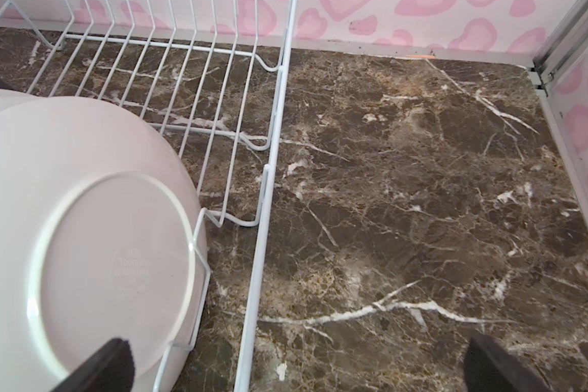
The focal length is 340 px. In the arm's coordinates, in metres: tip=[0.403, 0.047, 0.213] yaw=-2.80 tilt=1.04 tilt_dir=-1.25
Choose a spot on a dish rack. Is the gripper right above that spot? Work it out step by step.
Dish rack: at (175, 33)
Going straight down, the gripper lands at: (289, 384)
Error right in the image: about -0.157 m
Error up in the image: about 0.369 m
Image right, in the arm's axes = (cos(yaw), sin(yaw)) = (cos(-2.80), sin(-2.80)) = (-0.942, -0.335)
Image up, in the arm's axes = (-sin(yaw), cos(yaw)) = (0.335, -0.942)
Move = error right * image right + error up * image up = -0.157 * (-0.942, -0.335) + 0.369 * (0.335, -0.942) = (0.272, -0.295) m
Target = tip + move = (0.403, 0.047) + (0.272, -0.295) = (0.675, -0.248) m
Length of the move = sqrt(0.272^2 + (-0.295)^2) = 0.401 m
Lined up (within 0.02 m)? 0.401 >= 0.02, so no
